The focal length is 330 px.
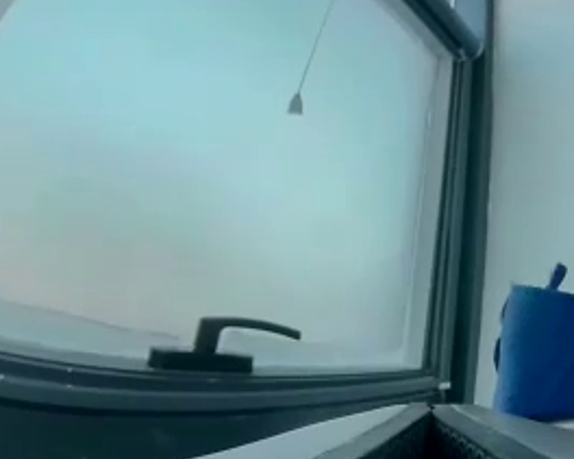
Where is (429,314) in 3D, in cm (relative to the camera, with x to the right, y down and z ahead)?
(26.4, 16.6, 57.6)

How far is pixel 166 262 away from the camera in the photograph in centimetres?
38.8

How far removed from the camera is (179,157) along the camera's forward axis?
1.315 feet

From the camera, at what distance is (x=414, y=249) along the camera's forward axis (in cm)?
61.1

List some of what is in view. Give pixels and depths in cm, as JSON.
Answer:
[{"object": "cloth", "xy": [548, 349], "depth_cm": 10.1}]

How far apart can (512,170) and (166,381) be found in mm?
703

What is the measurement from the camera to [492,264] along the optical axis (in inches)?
22.27

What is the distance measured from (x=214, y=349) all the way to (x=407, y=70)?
622mm

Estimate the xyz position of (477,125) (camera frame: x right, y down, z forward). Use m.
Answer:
(0.419, -0.253, 0.651)

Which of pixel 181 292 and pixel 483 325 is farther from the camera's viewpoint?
pixel 483 325

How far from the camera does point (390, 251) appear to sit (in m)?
0.574

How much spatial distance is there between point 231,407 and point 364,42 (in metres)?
0.611

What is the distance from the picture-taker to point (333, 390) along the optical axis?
1.369ft

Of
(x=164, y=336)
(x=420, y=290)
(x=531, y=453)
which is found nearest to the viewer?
(x=531, y=453)

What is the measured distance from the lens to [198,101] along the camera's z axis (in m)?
0.414

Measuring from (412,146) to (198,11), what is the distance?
0.441 meters

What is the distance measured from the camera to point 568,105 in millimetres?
490

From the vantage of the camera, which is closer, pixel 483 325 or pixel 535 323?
pixel 535 323
